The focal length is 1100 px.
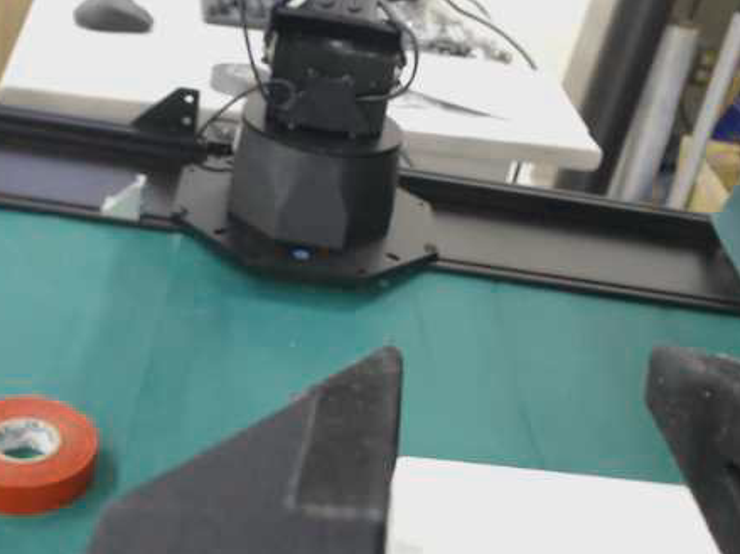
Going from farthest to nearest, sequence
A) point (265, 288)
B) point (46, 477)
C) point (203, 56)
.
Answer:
point (203, 56)
point (265, 288)
point (46, 477)

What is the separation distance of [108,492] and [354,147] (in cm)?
35.5

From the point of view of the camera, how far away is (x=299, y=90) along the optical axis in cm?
80.0

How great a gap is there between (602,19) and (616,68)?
0.12 meters

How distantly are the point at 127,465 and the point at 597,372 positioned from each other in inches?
13.90

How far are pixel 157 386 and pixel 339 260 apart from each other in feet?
0.71

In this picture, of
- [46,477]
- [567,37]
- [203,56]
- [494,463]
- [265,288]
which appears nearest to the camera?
[46,477]

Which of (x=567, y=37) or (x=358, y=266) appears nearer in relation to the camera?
(x=358, y=266)

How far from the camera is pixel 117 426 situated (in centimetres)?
61.4

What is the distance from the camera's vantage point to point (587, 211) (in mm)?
1025

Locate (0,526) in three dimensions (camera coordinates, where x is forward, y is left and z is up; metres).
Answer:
(0.525, 0.181, -0.122)

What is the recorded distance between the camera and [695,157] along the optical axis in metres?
2.68

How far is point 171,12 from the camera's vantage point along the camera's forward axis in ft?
4.66

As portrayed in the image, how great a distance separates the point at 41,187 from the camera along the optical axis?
0.88 metres

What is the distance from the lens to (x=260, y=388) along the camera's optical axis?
0.68m

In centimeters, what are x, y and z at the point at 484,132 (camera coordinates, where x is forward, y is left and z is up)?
(131.5, -13.5, 17.1)

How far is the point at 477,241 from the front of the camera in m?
0.94

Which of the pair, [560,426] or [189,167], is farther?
[189,167]

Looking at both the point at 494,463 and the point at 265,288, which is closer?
the point at 494,463

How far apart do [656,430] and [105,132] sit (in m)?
0.54

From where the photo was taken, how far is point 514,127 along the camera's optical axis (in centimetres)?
136.1

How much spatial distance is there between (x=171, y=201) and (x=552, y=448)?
1.272 ft

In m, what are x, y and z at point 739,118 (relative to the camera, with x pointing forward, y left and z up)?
(3.250, -1.067, 0.457)
